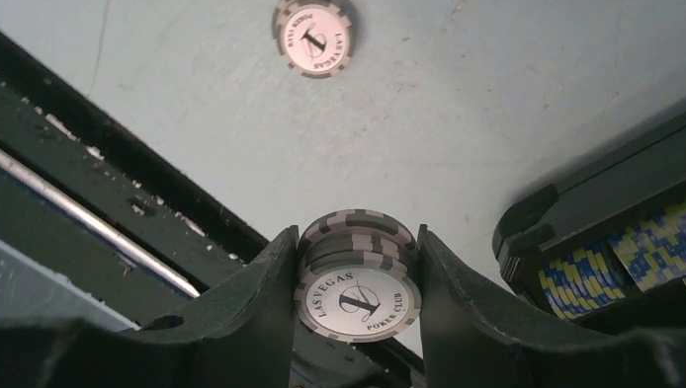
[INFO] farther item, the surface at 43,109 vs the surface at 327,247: The surface at 43,109.
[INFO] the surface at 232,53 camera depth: 0.23 m.
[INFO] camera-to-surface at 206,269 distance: 0.32 m.
